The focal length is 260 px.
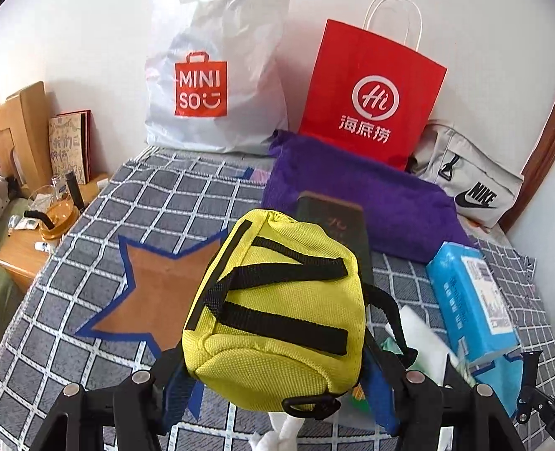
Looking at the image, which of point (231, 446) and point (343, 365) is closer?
point (343, 365)

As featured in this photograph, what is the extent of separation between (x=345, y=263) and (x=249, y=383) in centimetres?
7.3

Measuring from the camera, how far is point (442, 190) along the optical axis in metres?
0.46

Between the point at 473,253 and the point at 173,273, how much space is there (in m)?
0.39

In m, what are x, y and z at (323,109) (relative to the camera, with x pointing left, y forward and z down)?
(-0.081, 0.425, -0.211)

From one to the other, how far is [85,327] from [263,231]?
0.19 meters

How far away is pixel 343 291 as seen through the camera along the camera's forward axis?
0.11m

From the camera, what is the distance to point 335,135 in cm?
45.4

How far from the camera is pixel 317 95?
0.41m

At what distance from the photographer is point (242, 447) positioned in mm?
137

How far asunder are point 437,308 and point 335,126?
349 mm

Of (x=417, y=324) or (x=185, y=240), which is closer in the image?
(x=417, y=324)

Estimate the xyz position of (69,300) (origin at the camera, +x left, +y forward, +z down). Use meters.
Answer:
(0.205, 0.183, 0.065)

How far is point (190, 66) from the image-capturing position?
0.30 m

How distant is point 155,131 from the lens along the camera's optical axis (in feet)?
1.35

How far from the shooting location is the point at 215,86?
0.32 metres

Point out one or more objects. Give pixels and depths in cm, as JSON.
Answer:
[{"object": "dark box", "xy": [336, 225], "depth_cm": 25.0}, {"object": "yellow pouch", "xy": [278, 317], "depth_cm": 9.2}, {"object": "brown star", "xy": [161, 296], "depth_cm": 22.0}, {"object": "checked bed cover", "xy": [148, 204], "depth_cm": 31.3}, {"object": "white glove", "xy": [276, 442], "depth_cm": 13.4}]

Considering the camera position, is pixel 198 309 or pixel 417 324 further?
pixel 417 324
